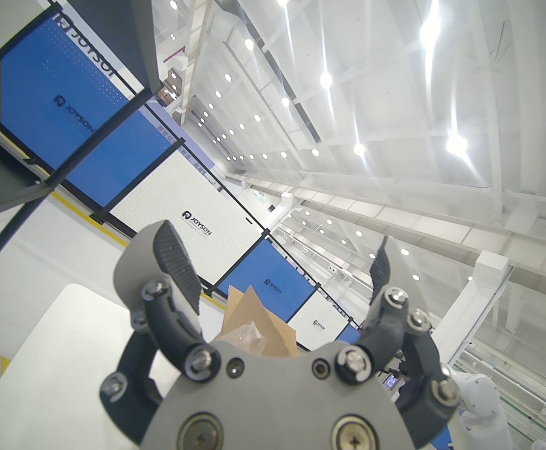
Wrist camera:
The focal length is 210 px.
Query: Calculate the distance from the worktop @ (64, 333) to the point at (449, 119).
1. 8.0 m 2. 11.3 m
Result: 1.
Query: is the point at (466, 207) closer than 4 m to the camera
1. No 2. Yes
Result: 1.
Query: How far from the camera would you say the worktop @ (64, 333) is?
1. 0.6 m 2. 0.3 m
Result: 2.
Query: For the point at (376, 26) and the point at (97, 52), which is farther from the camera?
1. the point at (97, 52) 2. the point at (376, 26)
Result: 2.
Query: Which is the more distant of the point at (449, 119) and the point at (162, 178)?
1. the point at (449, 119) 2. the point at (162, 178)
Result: 1.
